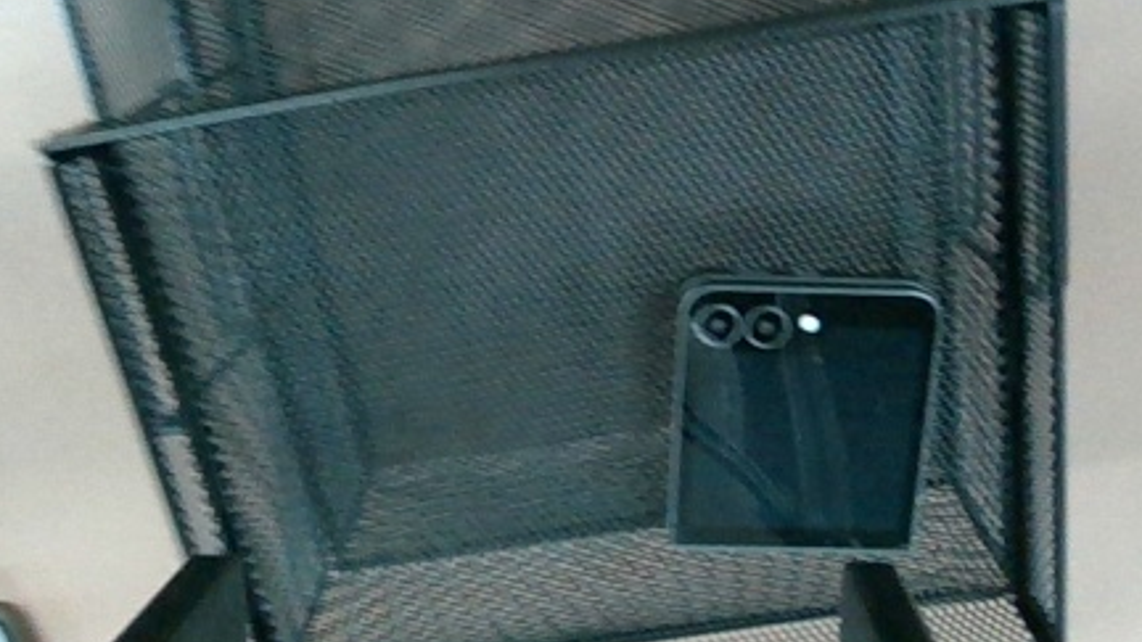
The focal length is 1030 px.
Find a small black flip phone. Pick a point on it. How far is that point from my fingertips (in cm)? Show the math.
Where the fingertips would meet: pixel (552, 587), depth ≈ 16.4 cm
Small black flip phone: pixel (807, 418), depth ≈ 28.6 cm
Ahead = object depth − fingertip depth = 28.6 − 16.4 = 12.2 cm
Right of the fingertips ≈ 6.3 cm
Down from the fingertips ≈ -0.3 cm
Distance = √(ahead² + right² + down²) = √(12.2² + 6.3² + (-0.3)²) = 13.7 cm
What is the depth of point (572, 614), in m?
0.341
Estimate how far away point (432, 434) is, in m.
0.439
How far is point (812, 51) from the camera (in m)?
0.395
